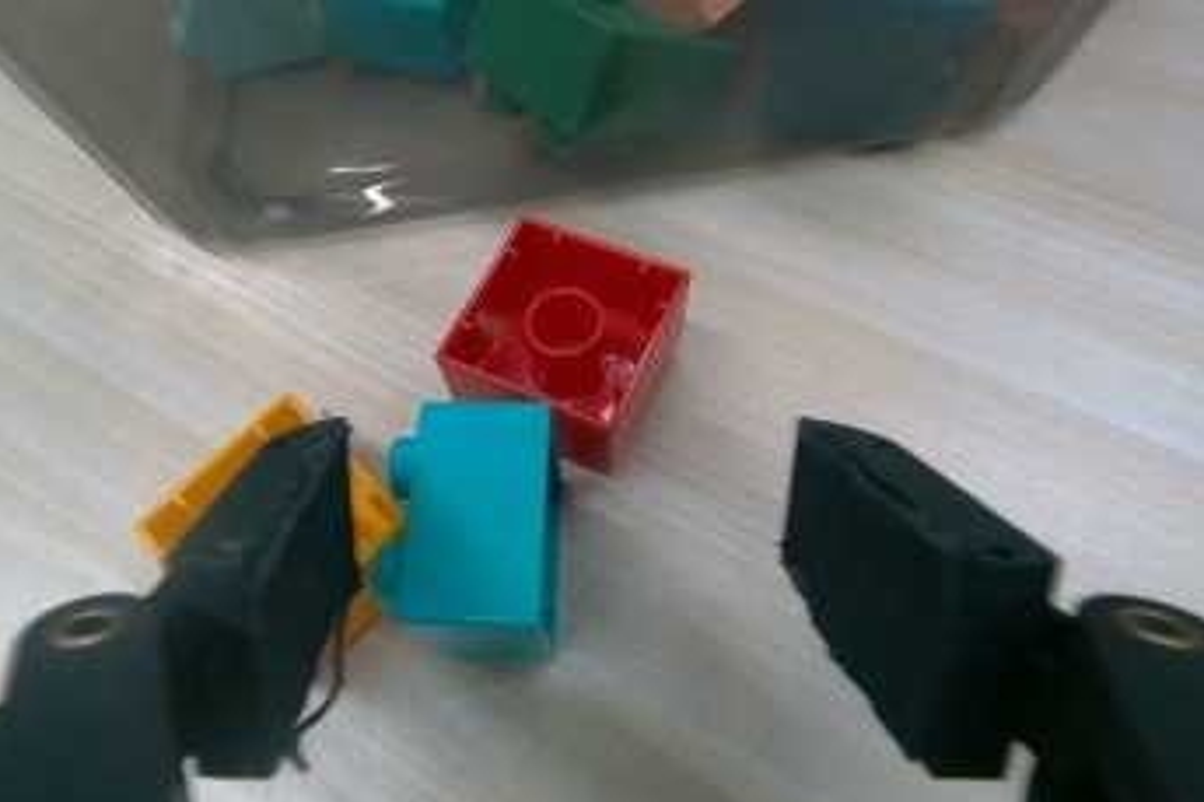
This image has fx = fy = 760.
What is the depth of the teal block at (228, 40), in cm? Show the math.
Real size ~ 2.2 cm
Edges: (173, 40), (323, 40)
Size in the image = 323 - 173 = 150 px
Distance = focal length * real size / size in the image = 760 * 2.2 / 150 = 11.1 cm
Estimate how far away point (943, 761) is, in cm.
6.8
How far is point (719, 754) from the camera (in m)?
0.115
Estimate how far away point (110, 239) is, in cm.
17.5
